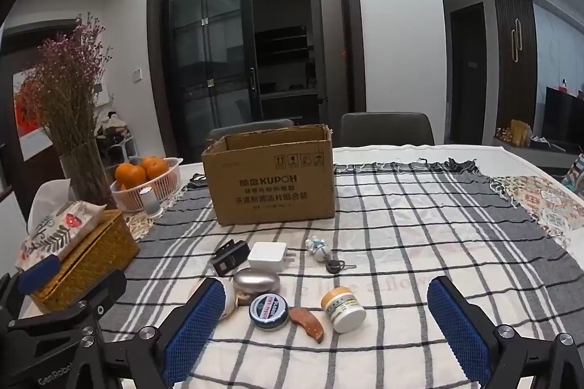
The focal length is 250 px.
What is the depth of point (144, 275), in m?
0.34
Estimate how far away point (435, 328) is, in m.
0.25
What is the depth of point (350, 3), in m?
1.18
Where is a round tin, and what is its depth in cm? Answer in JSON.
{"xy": [268, 310], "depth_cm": 27.2}
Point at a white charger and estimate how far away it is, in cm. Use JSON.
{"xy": [266, 255], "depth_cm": 35.7}
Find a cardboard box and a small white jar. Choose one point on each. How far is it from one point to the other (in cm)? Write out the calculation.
Cardboard box: pixel (264, 176), depth: about 41.8 cm
Small white jar: pixel (340, 304), depth: about 25.3 cm
Gap across the image: about 19.8 cm
Depth gap = 41.8 - 25.3 = 16.5 cm
Straight-line distance = sqrt(gap across the image^2 + depth gap^2) = sqrt(19.8^2 + 16.5^2) = 25.8 cm
